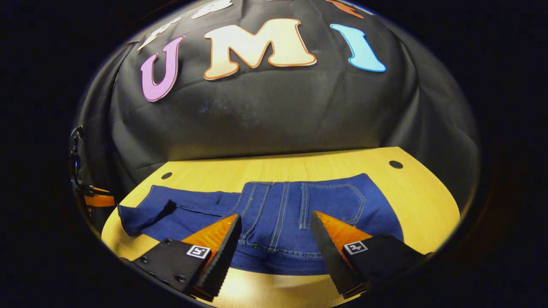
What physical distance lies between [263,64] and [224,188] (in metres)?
0.432

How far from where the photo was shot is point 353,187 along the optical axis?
0.254 meters

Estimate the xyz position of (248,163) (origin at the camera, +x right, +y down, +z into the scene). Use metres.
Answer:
(-0.090, 0.024, 0.475)

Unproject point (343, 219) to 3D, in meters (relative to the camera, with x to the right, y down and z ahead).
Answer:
(0.118, 0.122, 0.189)

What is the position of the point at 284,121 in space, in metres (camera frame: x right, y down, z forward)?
(0.030, -0.128, 0.420)

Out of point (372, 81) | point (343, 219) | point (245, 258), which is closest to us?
point (245, 258)

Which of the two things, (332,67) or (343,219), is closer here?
(343,219)

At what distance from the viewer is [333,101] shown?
371 mm

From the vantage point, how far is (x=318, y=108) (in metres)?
0.388

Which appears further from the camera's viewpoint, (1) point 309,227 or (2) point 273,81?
(2) point 273,81

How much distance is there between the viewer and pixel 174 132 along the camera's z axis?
456mm

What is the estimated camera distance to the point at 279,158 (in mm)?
475

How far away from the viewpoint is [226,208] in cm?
25.7

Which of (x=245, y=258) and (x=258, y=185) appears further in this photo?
(x=258, y=185)

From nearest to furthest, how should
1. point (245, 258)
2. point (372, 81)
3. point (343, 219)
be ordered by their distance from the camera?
1. point (245, 258)
2. point (343, 219)
3. point (372, 81)

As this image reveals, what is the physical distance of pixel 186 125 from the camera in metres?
0.432

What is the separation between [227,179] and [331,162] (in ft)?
1.094

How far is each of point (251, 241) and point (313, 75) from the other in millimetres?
490

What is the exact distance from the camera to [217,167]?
1.555 feet

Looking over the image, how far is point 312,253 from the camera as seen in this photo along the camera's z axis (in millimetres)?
145

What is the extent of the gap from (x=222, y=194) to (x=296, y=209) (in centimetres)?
18.5

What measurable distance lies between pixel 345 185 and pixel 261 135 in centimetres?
31.2

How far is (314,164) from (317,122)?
151 mm
